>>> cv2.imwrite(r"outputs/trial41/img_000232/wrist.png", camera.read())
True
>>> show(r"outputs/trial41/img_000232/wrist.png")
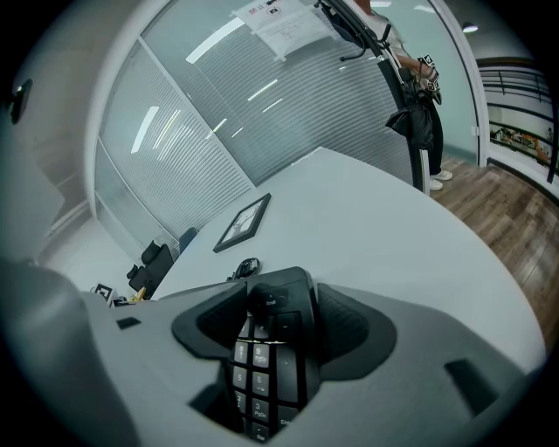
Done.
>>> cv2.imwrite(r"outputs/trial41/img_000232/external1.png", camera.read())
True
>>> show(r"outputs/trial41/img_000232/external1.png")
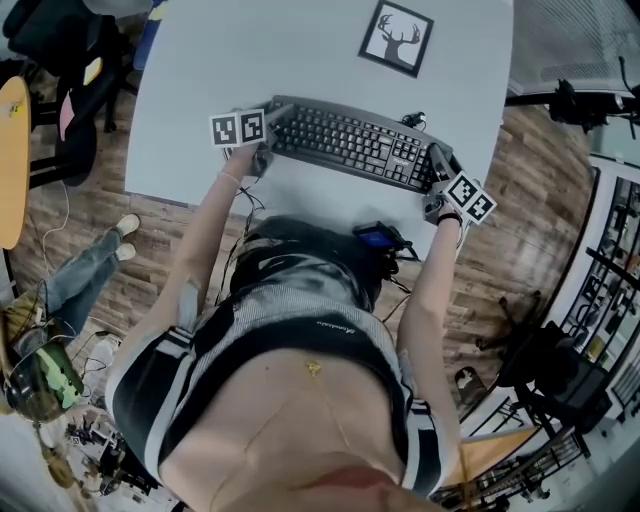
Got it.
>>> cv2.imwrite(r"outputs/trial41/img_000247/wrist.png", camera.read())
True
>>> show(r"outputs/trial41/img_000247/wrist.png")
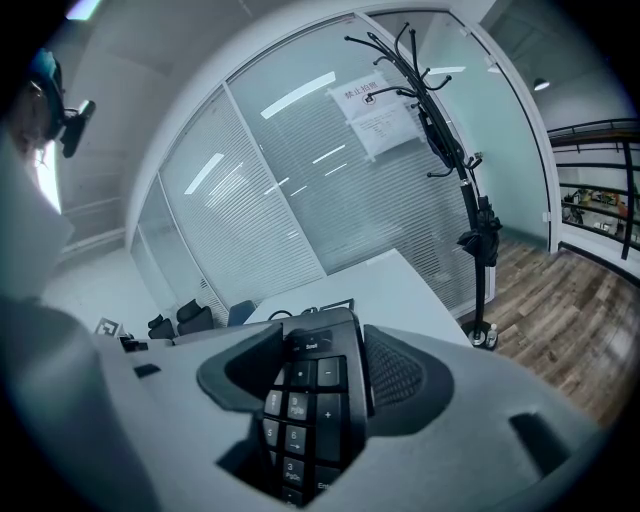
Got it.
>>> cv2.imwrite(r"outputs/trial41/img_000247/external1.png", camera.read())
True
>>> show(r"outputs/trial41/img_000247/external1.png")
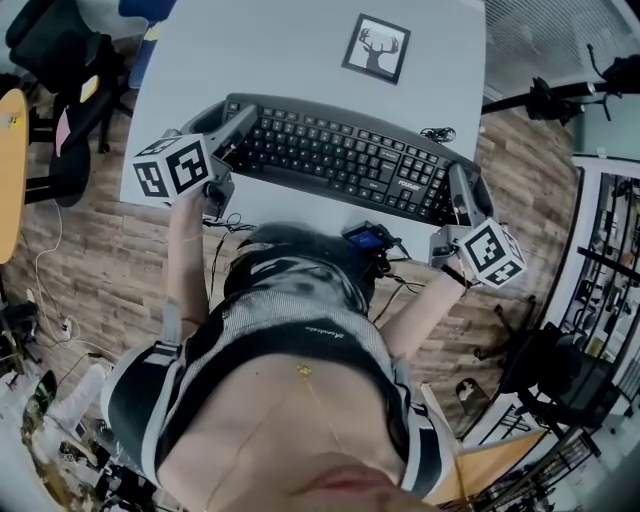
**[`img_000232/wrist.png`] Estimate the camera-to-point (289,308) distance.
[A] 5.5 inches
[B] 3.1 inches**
B

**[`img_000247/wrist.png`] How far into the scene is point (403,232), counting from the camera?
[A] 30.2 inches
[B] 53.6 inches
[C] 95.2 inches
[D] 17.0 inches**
A

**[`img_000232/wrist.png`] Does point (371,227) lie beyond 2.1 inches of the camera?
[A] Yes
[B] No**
A

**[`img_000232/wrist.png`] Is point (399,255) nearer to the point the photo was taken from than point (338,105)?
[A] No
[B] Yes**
B

